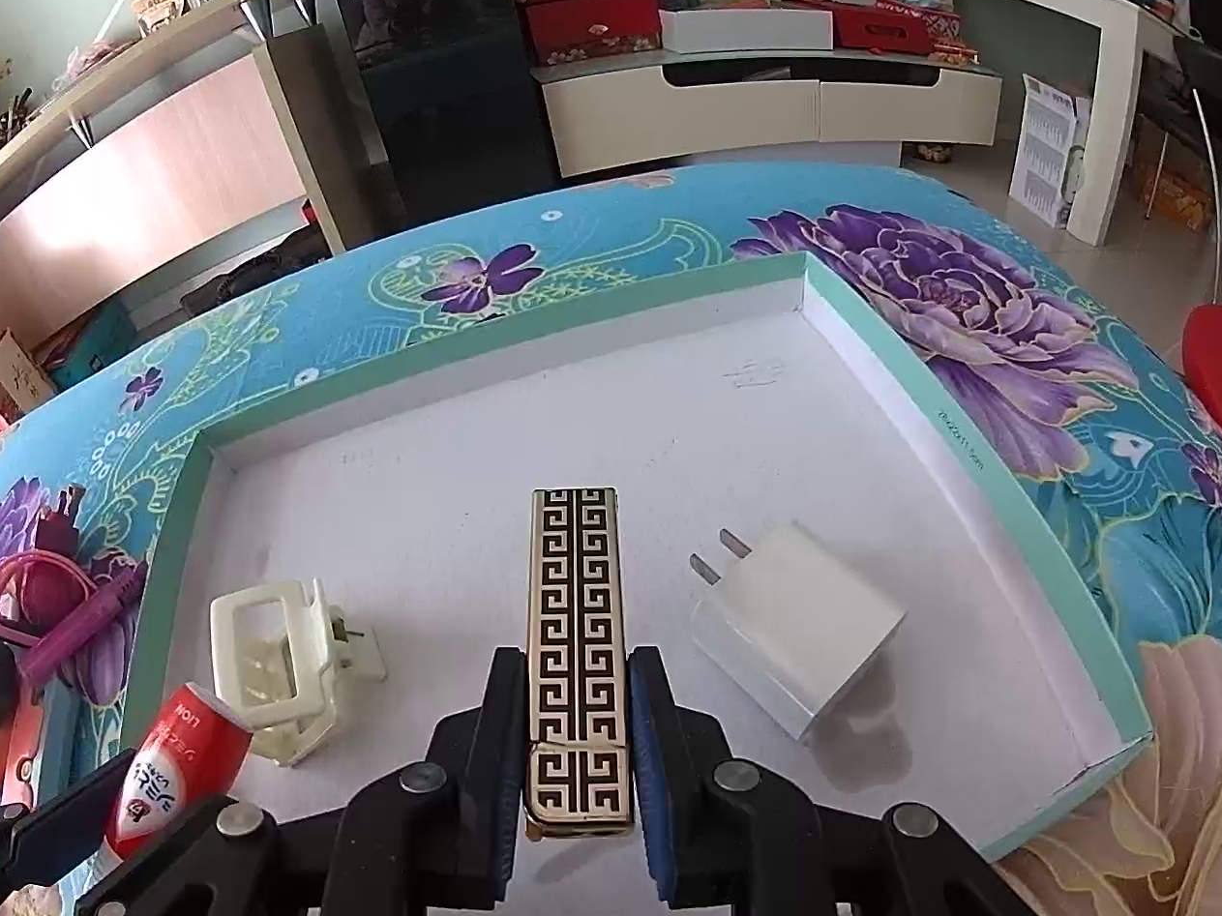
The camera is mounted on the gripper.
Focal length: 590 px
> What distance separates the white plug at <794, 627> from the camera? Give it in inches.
5.3 inches
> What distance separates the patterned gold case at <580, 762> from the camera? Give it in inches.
3.9 inches
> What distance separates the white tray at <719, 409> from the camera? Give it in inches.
8.6 inches
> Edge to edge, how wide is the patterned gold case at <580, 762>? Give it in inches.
0.7 inches
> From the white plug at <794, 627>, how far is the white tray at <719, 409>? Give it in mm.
108 millimeters
